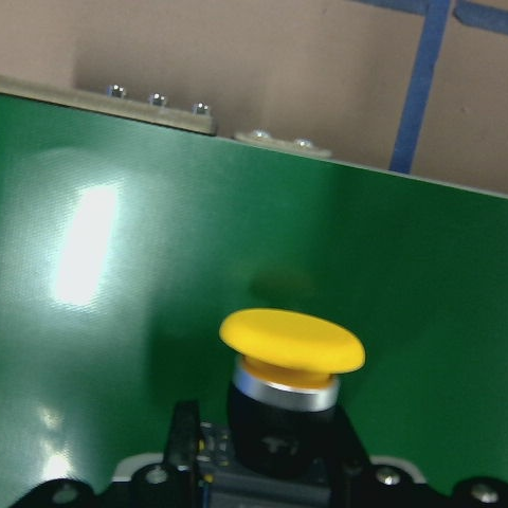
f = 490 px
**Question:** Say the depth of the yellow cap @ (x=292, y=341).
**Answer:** Its depth is about 13.8 centimeters.

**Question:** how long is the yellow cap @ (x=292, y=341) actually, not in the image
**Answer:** 4.2 centimeters end to end.

